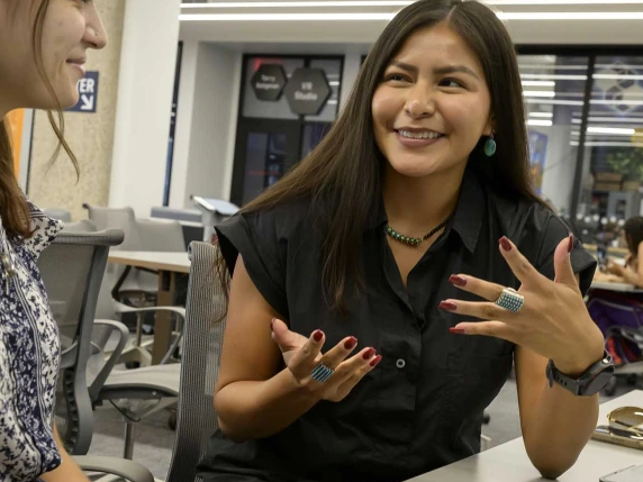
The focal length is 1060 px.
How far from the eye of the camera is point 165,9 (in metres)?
7.36

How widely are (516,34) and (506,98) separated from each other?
1043cm

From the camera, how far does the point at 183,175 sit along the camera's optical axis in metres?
14.8

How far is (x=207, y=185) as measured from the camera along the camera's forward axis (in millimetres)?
15229

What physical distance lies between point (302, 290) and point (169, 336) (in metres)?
3.17

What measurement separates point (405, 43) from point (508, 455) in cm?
63

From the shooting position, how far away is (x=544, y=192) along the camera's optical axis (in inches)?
505

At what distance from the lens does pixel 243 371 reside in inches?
59.4

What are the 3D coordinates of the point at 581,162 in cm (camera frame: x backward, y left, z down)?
(-1266, -301, -91)

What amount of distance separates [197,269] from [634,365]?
5.18 m

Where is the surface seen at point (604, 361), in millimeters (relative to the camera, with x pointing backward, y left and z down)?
(-1316, -342, 147)

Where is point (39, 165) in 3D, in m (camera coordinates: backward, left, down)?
(-7.15, 1.94, -0.52)

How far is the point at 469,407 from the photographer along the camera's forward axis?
5.00 ft

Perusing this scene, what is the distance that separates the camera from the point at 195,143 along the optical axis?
48.5ft

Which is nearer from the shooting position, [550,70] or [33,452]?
[33,452]

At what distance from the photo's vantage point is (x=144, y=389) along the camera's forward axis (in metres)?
2.63

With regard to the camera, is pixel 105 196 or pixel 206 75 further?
pixel 206 75

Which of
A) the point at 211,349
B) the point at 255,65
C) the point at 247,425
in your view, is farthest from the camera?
the point at 255,65

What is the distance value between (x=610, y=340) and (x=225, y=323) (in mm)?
5507

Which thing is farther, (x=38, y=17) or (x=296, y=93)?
(x=296, y=93)

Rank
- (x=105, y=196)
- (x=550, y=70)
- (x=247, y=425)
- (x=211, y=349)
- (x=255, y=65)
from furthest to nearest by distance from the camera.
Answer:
(x=255, y=65), (x=550, y=70), (x=105, y=196), (x=211, y=349), (x=247, y=425)

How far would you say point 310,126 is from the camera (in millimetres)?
14930

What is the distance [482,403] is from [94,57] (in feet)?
19.1
